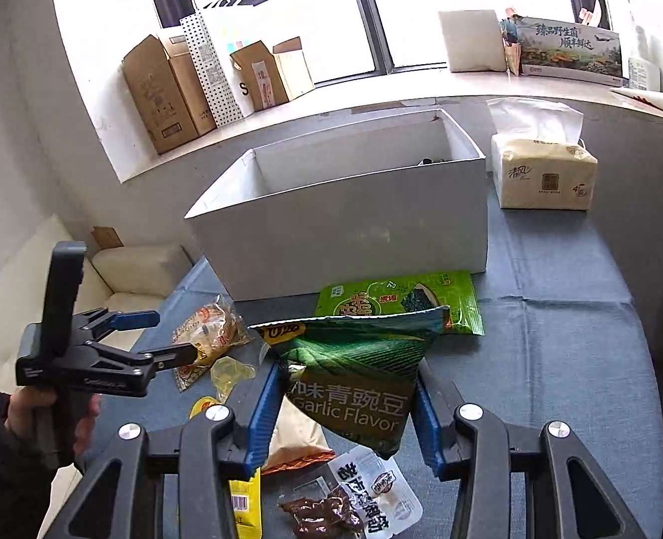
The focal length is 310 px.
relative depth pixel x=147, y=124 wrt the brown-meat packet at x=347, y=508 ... 0.67 m
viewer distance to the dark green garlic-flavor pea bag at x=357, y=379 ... 0.09 m
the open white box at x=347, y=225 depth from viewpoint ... 0.26 m
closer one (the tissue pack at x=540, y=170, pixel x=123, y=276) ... The tissue pack at x=540, y=170
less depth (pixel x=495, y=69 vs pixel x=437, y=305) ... Pixel x=437, y=305
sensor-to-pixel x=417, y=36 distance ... 0.75 m
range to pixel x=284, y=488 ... 0.17 m
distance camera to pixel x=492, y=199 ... 0.37 m
